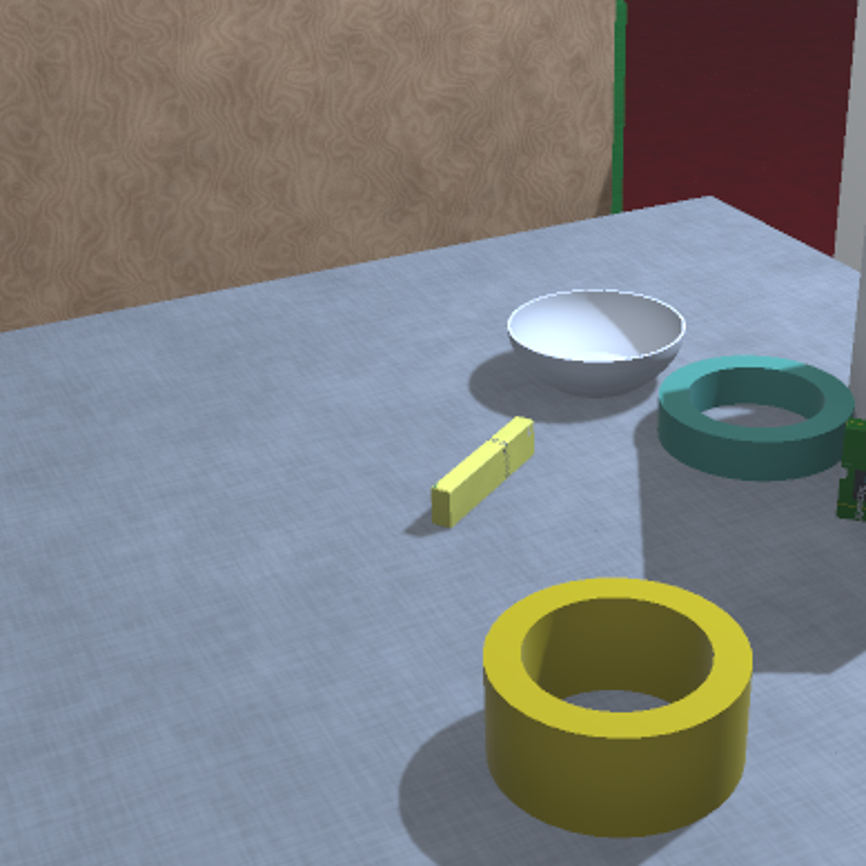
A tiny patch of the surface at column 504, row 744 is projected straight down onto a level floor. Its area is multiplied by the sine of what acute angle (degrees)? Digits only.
0
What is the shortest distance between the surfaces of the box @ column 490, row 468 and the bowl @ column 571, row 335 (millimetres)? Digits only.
53
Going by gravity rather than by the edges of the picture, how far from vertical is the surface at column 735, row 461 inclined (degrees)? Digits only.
0
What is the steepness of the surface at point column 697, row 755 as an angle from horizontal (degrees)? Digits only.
90
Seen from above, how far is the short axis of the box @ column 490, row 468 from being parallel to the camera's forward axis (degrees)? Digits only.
58
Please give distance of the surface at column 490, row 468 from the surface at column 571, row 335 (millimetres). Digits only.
184
